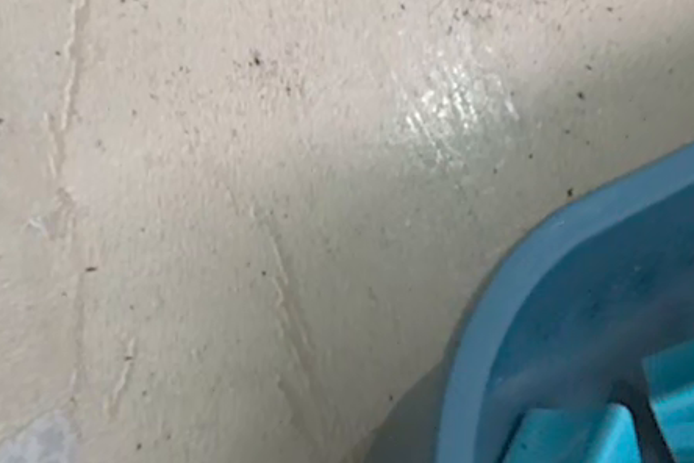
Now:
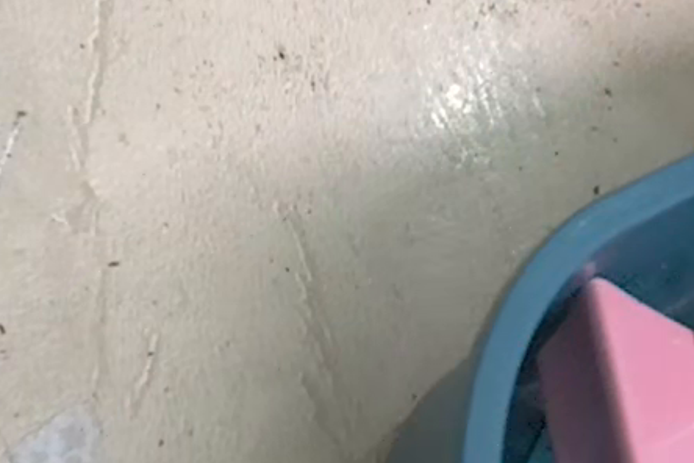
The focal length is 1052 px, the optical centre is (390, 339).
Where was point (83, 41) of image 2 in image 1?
[59, 48]
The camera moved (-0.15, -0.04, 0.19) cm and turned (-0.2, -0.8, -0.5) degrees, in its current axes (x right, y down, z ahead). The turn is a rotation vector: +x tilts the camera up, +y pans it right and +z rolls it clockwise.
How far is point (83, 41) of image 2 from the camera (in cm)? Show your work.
Same point in image 1: (59, 48)
Lens distortion: small, but non-square pixels can throw off triangulation
Depth by eye ~ 18.7 cm
